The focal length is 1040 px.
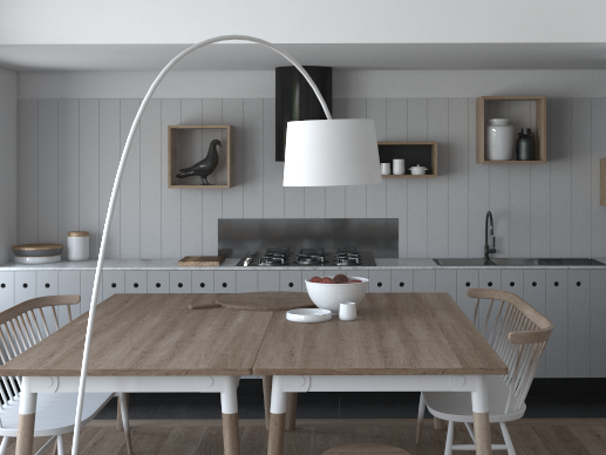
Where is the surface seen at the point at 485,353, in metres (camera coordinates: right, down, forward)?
(0.72, 0.49, 4.07)

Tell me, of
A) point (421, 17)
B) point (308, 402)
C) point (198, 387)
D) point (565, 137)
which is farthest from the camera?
point (565, 137)

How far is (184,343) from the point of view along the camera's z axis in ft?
14.3

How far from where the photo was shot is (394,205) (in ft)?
25.3

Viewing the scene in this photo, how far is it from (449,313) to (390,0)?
1.83m

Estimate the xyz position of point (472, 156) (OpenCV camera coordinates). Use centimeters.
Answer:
(127, -53, 766)

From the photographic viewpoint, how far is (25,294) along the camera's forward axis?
286 inches

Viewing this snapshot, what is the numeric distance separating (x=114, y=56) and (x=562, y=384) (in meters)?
3.75

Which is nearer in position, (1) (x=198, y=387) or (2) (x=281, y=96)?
(1) (x=198, y=387)

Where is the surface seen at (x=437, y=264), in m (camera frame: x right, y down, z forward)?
(0.95, 0.26, 7.25)

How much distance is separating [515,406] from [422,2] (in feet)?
8.02

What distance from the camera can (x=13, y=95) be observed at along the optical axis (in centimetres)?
765

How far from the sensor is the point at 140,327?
15.5ft

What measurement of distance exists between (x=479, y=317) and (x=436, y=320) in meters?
2.40

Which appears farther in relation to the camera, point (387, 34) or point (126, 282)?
point (126, 282)

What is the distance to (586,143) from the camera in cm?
763

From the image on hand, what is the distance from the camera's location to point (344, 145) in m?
4.50

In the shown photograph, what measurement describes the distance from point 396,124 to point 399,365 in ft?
13.2

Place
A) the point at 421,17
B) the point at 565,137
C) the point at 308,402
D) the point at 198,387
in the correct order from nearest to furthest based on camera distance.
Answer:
the point at 198,387 < the point at 421,17 < the point at 308,402 < the point at 565,137

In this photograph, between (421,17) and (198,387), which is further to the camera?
(421,17)

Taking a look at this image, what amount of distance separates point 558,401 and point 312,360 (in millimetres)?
3542

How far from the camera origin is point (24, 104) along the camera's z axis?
7.74m

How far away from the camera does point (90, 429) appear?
5.89 metres
